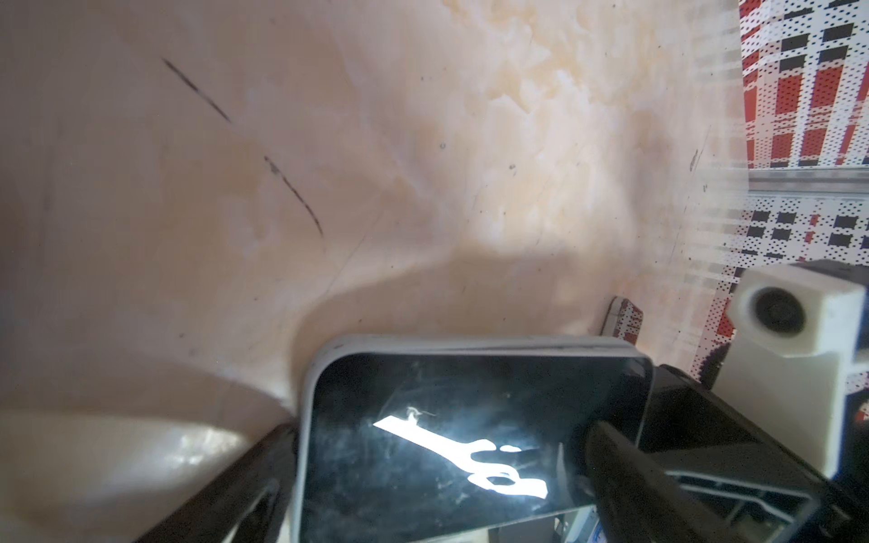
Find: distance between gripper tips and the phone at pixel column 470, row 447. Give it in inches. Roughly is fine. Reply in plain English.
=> Estimated at 1 inch.
